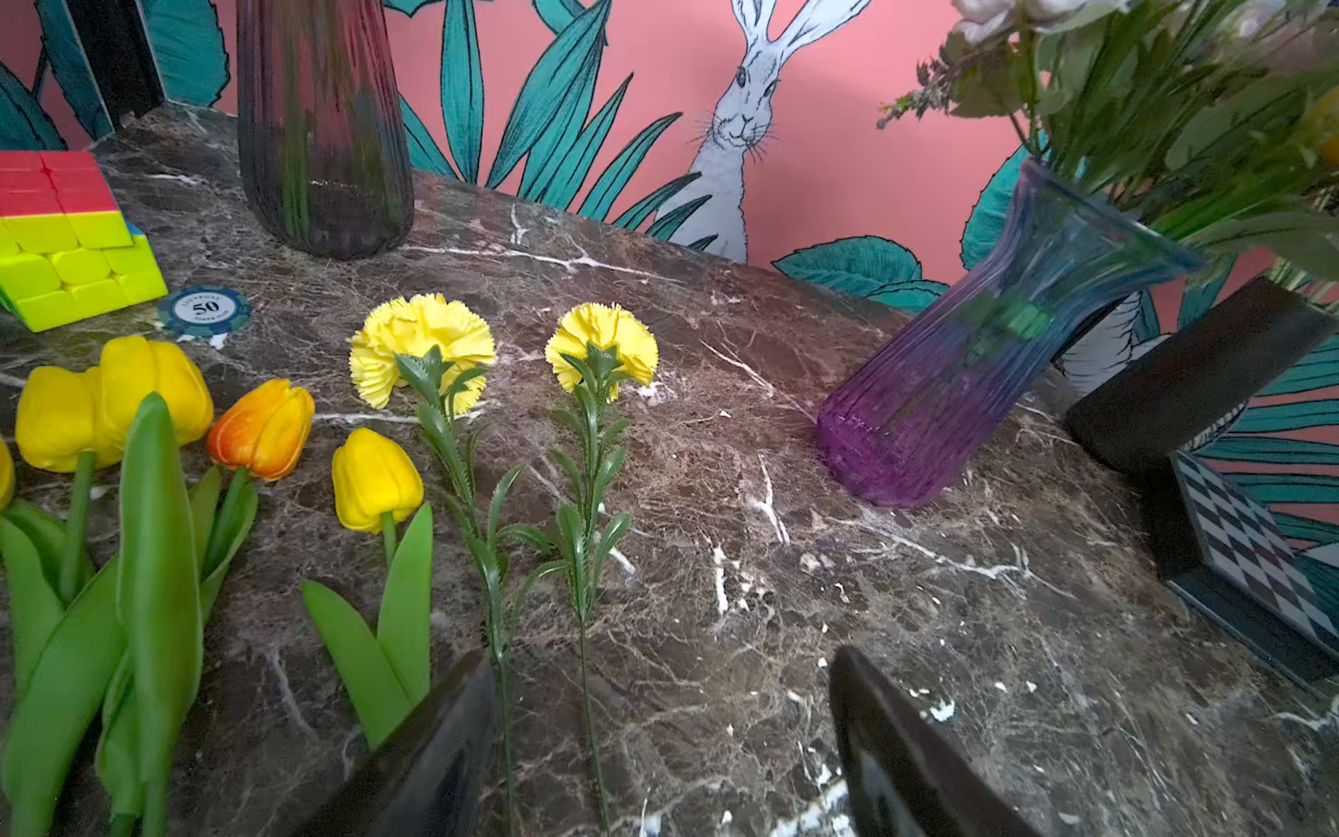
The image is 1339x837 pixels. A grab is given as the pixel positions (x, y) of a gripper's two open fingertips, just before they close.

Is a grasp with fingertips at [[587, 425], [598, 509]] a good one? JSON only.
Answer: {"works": false, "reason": "too_narrow"}

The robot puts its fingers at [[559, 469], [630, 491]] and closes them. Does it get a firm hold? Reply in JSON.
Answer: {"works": true}

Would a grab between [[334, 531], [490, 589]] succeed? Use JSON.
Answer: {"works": false, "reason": "finger_hits_object"}

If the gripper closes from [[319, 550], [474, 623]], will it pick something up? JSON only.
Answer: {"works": false, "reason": "finger_hits_object"}

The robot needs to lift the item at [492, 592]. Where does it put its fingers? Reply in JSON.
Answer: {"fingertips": [[420, 557], [544, 499]]}

